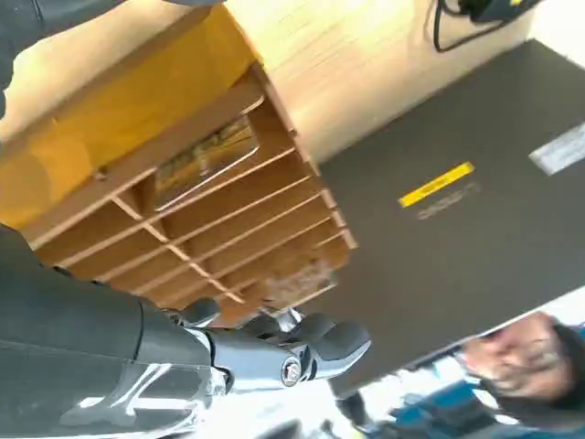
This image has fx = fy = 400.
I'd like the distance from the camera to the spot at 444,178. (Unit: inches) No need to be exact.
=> I'd say 14 in.
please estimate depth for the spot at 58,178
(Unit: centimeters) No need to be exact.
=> It's about 20 cm away.
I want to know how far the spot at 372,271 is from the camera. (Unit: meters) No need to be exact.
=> I'd estimate 0.36 m.
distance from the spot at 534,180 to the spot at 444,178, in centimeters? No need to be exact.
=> Roughly 7 cm.
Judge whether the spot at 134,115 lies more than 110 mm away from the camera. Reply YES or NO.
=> YES
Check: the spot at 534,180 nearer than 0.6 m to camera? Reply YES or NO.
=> YES
